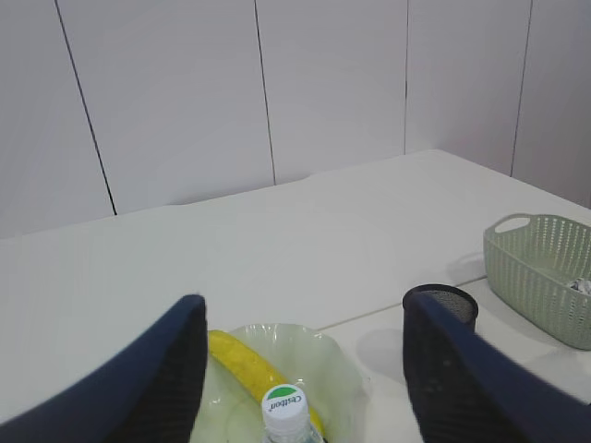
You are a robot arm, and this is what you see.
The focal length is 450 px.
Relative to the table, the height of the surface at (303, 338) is 0.046 meters.
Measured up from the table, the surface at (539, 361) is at 0.000 meters.
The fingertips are 0.358 meters off the table.
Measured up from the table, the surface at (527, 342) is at 0.000 meters.
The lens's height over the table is 0.438 meters.
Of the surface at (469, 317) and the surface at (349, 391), the surface at (469, 317) is higher.
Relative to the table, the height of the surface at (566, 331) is 0.028 meters.
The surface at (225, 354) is 0.059 meters above the table.
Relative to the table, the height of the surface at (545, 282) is 0.085 meters.
